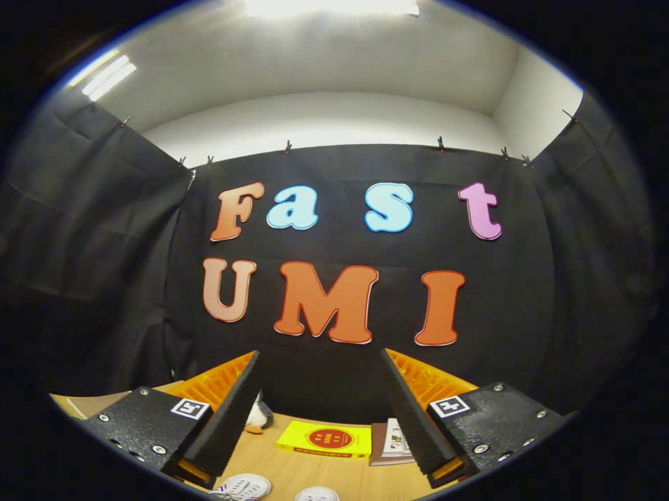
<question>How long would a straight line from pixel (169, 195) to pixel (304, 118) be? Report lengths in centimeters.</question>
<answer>roughly 132.2 cm</answer>
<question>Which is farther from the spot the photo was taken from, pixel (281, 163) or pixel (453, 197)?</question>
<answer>Pixel (281, 163) is further away.</answer>
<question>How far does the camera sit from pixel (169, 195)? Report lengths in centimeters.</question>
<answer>106.4 cm.</answer>
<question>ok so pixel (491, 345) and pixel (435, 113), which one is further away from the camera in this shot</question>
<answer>Pixel (435, 113) is further.</answer>
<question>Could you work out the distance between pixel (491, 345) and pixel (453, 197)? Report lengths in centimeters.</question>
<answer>65.7 cm or so.</answer>
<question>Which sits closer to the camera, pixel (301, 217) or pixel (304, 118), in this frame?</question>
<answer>Pixel (301, 217) is closest.</answer>
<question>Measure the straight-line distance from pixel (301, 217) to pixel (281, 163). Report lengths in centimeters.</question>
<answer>Around 39.9 cm, point to point.</answer>
